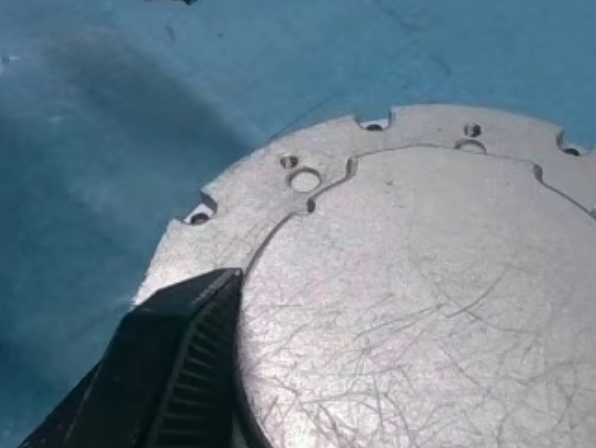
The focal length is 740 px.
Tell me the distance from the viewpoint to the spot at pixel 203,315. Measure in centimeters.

Looks like 8.8 cm.

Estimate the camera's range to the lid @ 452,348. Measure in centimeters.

Approximately 9.2 cm.

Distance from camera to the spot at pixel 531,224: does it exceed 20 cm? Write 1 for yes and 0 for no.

0

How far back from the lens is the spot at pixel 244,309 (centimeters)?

I'd say 9.9 cm.

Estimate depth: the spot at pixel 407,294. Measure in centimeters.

About 9.7 cm.

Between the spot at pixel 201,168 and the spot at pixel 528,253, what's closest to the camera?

The spot at pixel 528,253 is closer to the camera.

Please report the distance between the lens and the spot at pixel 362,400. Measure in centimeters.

Maybe 8.9 cm.

